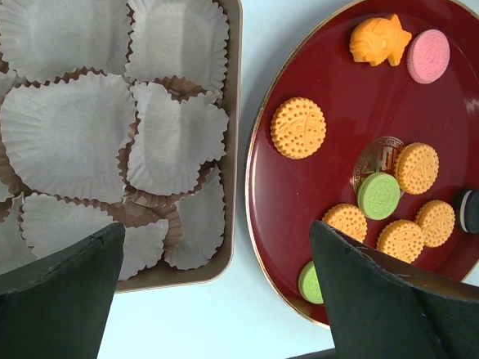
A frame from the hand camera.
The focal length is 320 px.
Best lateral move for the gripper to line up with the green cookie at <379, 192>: right.
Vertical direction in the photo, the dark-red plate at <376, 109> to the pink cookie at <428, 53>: up.
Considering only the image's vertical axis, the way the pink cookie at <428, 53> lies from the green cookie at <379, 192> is up.
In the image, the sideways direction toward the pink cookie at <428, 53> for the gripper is right.
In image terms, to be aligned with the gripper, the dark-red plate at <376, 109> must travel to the left.
